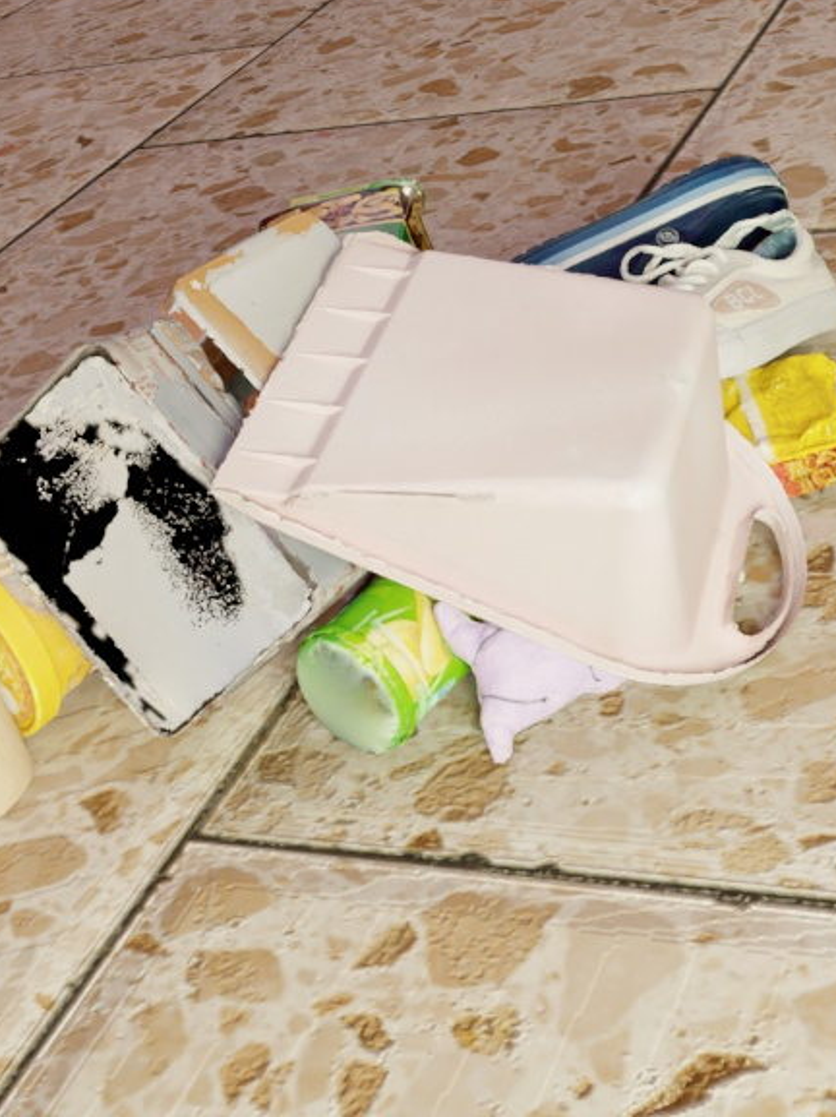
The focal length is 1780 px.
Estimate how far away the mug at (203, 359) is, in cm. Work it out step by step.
Opposite edges: (158, 318), (247, 413)
Actual span ~ 9.5 cm
Apparent span = sqrt((247 - 158)**2 + (413 - 318)**2) = 130 px
Depth = focal length * actual span / apparent span = 1780 * 9.5 / 130 = 130.1 cm
